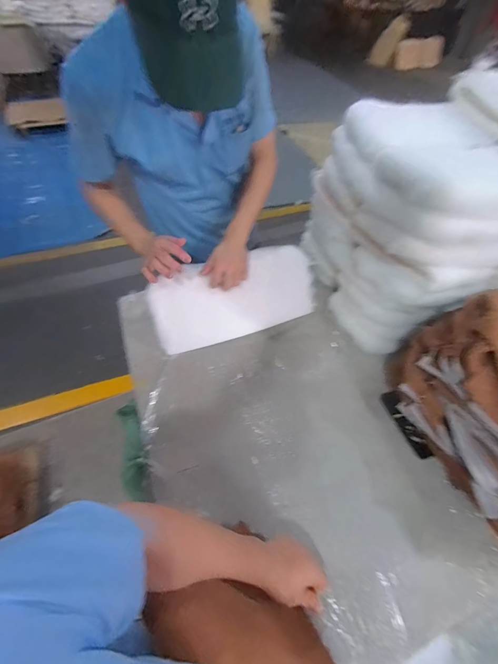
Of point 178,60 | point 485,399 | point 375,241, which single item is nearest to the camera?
point 178,60

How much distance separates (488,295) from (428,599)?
581 millimetres

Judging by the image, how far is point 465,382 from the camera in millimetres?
552

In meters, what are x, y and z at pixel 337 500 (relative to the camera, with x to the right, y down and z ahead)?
(0.187, 0.356, 0.622)

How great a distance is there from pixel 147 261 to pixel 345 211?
0.512 m

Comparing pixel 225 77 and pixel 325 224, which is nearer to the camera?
pixel 225 77

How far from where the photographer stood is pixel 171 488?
0.629 meters

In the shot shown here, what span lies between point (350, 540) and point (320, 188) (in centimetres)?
83.5

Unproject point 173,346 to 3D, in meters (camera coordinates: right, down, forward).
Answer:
(-0.204, 0.039, 0.803)

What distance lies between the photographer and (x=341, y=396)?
2.498 feet

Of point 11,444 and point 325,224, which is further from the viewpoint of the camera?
point 11,444

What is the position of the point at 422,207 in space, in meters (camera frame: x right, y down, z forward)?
(0.304, -0.218, 0.515)

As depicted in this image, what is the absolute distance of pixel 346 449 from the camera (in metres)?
0.680

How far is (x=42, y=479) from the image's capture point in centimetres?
123.0

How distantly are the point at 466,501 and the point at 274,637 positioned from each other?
46.7 cm

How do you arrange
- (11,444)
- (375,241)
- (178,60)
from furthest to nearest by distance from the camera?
(11,444) > (375,241) > (178,60)

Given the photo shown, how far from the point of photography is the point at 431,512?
60.9 cm

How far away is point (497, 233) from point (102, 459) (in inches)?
61.12

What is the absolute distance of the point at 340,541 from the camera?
1.903 ft

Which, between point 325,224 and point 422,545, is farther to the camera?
point 325,224

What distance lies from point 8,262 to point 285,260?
81.67 inches

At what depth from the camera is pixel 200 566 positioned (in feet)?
1.239

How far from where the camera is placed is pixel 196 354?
0.799m
